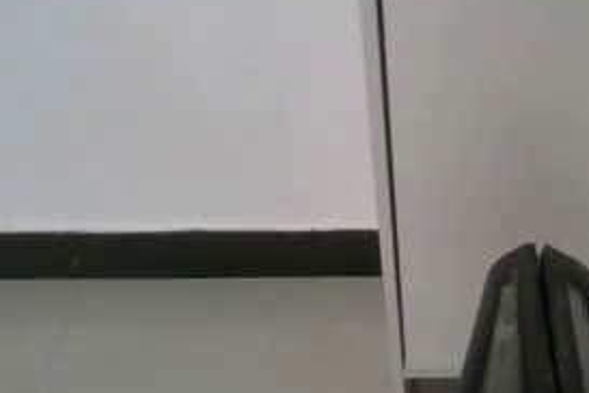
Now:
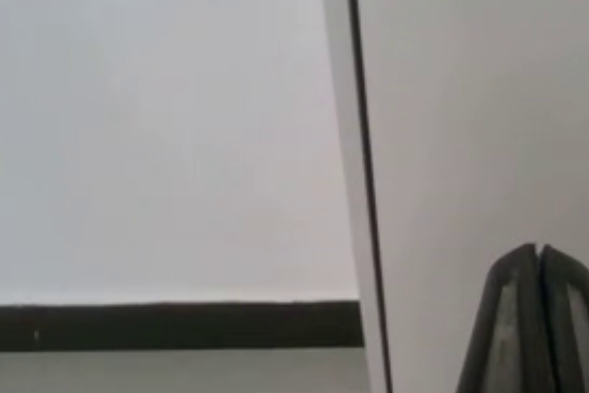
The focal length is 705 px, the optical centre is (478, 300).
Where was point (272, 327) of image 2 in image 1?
[290, 254]
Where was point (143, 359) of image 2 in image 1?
[172, 285]
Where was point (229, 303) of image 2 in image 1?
[251, 231]
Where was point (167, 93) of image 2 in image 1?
[202, 32]
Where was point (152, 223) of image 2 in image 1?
[184, 154]
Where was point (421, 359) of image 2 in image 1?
[430, 227]
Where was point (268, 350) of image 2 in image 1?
[285, 277]
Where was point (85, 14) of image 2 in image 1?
out of view
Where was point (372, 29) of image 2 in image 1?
out of view
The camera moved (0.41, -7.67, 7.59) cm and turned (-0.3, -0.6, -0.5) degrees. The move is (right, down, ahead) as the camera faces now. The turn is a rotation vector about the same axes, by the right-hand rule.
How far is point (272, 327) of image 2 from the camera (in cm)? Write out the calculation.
Match in image 1: (290, 254)
Lens distortion: small
With the camera's turn undone = (290, 254) rotated by (0.3, 0.6, 0.5) degrees = (298, 249)
Disparity in y = 249 - 327 = -78 px
Pixels from centre = 249 - 300 = -51 px
Depth = (focal length * move down - pixels from centre * move ahead) / disparity = (705 * (-7.67) - (-51) * 7.59) / (-78) = (-5407.35 - (-387.09)) / (-78) = -5020.26 / (-78) = 64.4 cm
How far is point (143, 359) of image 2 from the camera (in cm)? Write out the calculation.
Match in image 1: (172, 285)
Lens distortion: small
With the camera's turn undone = (172, 285) rotated by (0.3, 0.6, 0.5) degrees = (181, 279)
Disparity in y = 279 - 359 = -80 px
Pixels from centre = 279 - 300 = -21 px
Depth = (focal length * move down - pixels from centre * move ahead) / disparity = (705 * (-7.67) - (-21) * 7.59) / (-80) = (-5407.35 - (-159.39)) / (-80) = -5247.96 / (-80) = 65.6 cm
